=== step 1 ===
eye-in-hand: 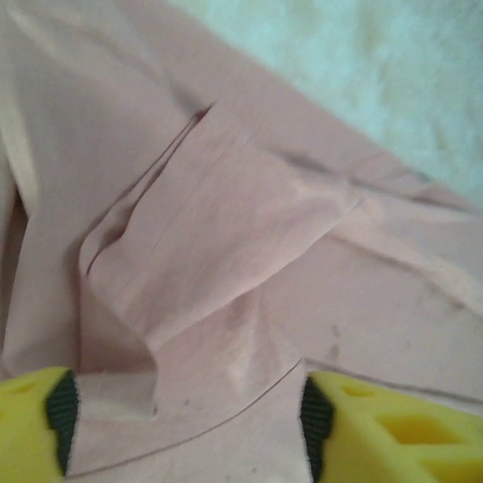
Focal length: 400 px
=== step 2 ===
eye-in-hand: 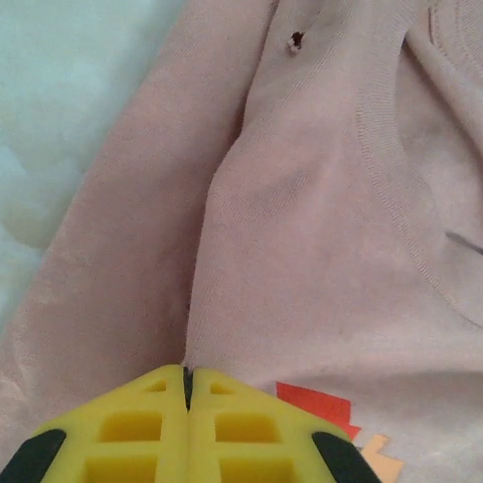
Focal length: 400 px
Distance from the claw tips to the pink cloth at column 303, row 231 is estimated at 7.0 cm.
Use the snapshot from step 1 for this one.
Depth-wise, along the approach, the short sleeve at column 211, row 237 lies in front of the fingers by 11.4 cm.
